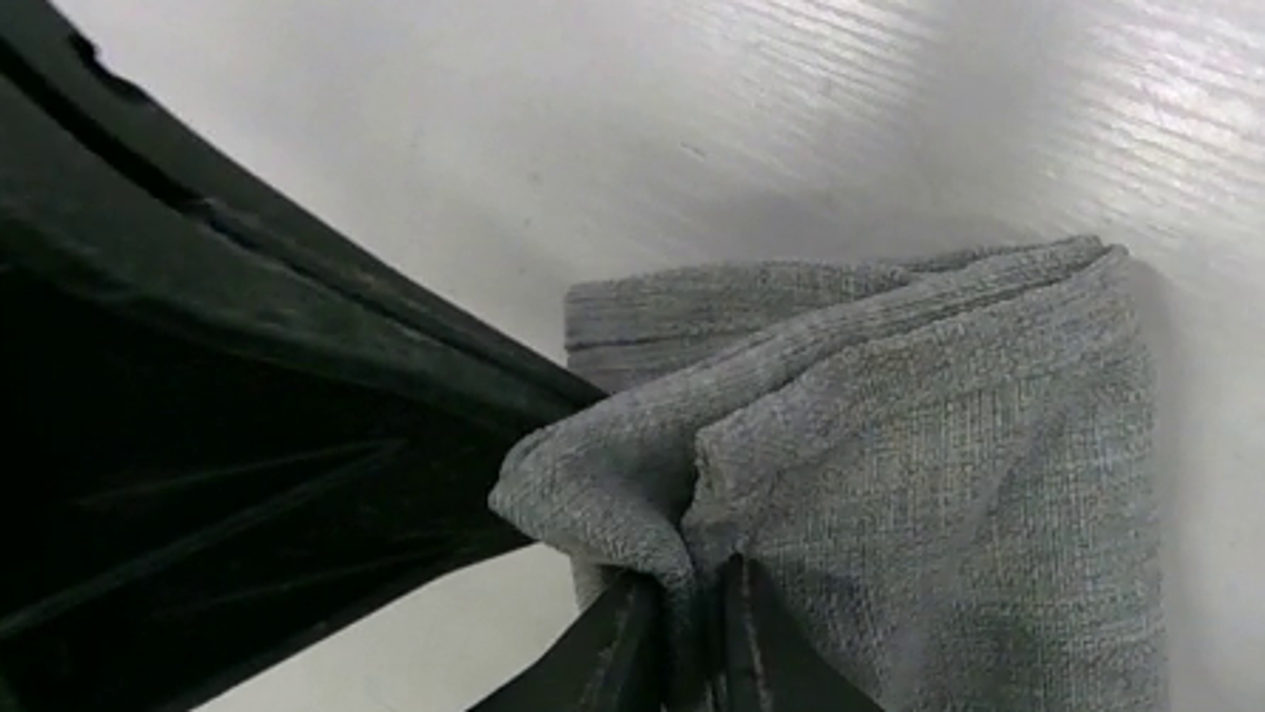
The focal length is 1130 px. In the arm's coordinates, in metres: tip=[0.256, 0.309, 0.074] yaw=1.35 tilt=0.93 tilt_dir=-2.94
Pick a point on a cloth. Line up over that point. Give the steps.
Cloth: pixel (906, 435)
Where the gripper would land: (692, 589)
Offset right in the picture ≈ 0.025 m
Offset up in the picture ≈ 0.021 m
Picture right, in the arm's axes = (cos(yaw), sin(yaw)) = (cos(1.35), sin(1.35)) = (0.219, 0.976)
Picture up, in the arm's axes = (-sin(yaw), cos(yaw)) = (-0.976, 0.219)
Move = offset right × picture right + offset up × picture up = 0.025 × (0.219, 0.976) + 0.021 × (-0.976, 0.219) = (-0.015, 0.029) m
Target = tip + move = (0.256, 0.309) + (-0.015, 0.029) = (0.241, 0.338) m
Length of the move = √((-0.015)² + 0.029²) = 0.033 m
Lined up already (within 0.02 m)? 0.033 ≥ 0.02, so no
